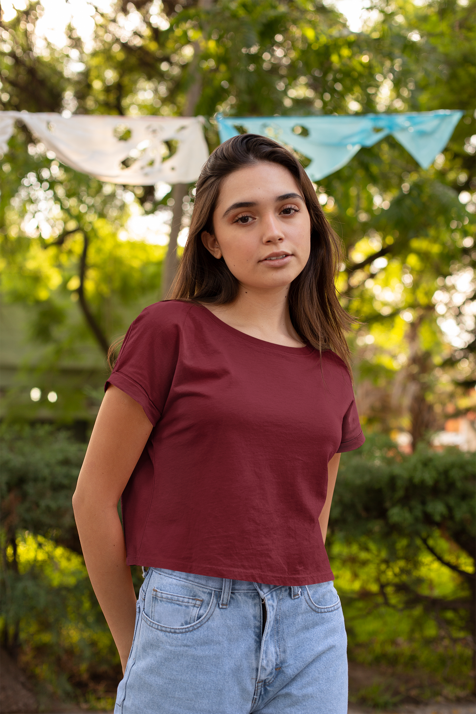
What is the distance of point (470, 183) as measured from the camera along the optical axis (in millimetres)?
6605

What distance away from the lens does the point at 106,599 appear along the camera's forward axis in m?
1.35

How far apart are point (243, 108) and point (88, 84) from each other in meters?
2.92

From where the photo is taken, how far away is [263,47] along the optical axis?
14.6 ft

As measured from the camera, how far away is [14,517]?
328cm

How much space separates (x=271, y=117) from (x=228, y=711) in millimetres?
3296

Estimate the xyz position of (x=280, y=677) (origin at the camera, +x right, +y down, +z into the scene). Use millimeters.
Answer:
(87, 651, 1208)

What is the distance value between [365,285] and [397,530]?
5532mm

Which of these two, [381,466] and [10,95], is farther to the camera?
[10,95]

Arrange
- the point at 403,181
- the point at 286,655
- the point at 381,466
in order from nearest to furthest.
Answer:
the point at 286,655
the point at 381,466
the point at 403,181

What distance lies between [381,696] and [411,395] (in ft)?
17.6

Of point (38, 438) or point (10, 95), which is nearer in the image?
point (38, 438)

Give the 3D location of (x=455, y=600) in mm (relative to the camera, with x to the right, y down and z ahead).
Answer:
(1306, 1463, 3570)

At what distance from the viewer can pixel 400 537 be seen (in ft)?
11.3

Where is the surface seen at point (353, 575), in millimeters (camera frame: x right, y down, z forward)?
(711, 1347, 3670)

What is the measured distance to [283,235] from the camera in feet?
4.55

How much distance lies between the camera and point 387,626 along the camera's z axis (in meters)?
3.79

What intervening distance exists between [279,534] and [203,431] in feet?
0.92

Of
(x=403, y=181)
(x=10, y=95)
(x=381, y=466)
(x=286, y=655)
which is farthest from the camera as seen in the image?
(x=10, y=95)

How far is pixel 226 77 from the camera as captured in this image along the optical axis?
4.72 metres

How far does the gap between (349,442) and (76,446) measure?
2.54 metres

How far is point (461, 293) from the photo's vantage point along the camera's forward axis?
25.1 ft

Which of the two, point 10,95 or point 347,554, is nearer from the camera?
point 347,554
